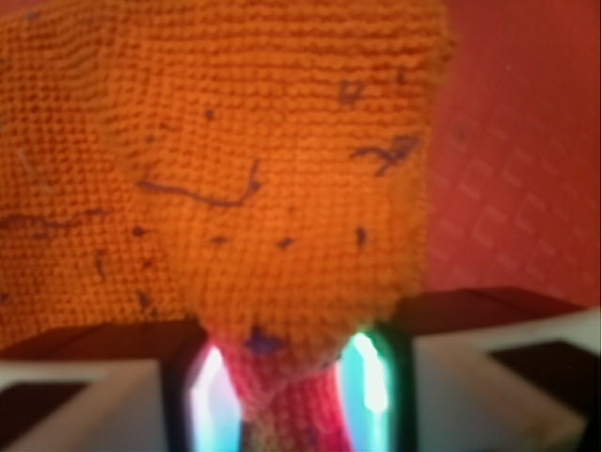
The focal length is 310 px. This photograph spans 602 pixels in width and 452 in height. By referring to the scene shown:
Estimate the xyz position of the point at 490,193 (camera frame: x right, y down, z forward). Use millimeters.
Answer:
(49, -9, 72)

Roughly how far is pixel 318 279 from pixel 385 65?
4.3 centimetres

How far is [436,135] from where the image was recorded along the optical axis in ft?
0.235

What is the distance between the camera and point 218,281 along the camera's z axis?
0.058m

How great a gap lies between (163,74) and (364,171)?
0.142 ft

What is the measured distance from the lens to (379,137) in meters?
0.061

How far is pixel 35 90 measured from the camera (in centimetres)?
5.7

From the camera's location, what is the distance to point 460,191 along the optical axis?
72 millimetres

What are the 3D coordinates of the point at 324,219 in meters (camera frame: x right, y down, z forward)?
(0.008, -0.002, 0.060)

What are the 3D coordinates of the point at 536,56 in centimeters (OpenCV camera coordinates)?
(6.7, -4.7, 7.5)

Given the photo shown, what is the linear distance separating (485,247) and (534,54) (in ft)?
0.180

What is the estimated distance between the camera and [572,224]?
0.237 ft

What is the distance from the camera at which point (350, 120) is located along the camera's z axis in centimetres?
6.0

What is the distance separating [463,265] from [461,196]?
1.6 centimetres

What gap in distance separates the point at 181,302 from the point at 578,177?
10.2cm

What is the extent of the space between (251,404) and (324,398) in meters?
0.015

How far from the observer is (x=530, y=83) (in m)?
0.074

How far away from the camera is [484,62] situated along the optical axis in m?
0.074
